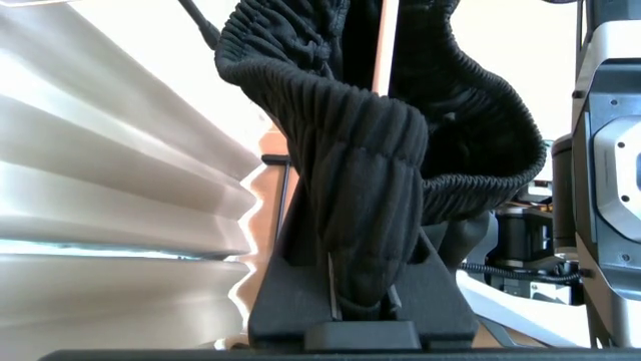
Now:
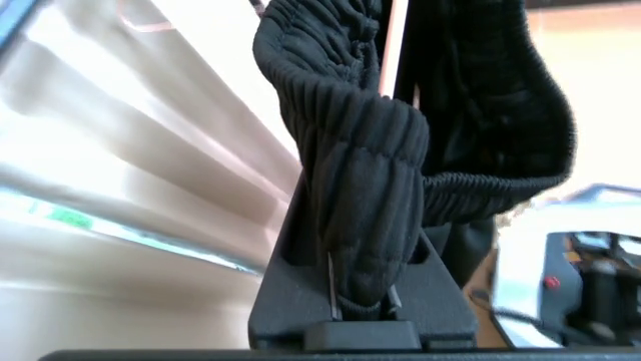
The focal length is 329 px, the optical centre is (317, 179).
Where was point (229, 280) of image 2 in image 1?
[178, 272]
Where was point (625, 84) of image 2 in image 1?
[528, 43]
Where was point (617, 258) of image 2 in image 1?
[523, 200]
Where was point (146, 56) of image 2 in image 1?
[27, 35]
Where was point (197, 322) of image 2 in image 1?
[145, 322]
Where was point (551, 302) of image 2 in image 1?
[477, 247]
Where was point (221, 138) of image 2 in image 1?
[142, 124]
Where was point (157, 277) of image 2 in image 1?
[90, 286]
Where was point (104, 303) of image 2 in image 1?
[27, 329]
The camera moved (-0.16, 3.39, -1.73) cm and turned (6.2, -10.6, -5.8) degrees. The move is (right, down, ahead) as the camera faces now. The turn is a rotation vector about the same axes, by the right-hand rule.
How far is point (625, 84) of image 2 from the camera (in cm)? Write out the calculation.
Match in image 1: (528, 43)
Lens distortion: small
Corrected for the turn = (528, 43) rotated by (-6.2, 10.6, 5.8) degrees = (629, 93)
Disparity in y = 93 - 84 = 9 px, too small to triangulate
Estimated depth ≈ 119.3 cm
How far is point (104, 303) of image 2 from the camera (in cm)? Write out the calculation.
Match in image 1: (27, 329)
Lens distortion: small
Corrected for the turn = (27, 329) rotated by (-6.2, 10.6, 5.8) degrees = (97, 325)
Disparity in y = 325 - 303 = 22 px
Pixels from centre = 325 - 179 = 146 px
Depth = (focal length · move down - pixels from centre · move ahead) / disparity = (329 · 3.39 - 146 · (-1.73)) / 22 = (1115.31 - (-252.58)) / 22 = 1367.89 / 22 = 62.2 cm
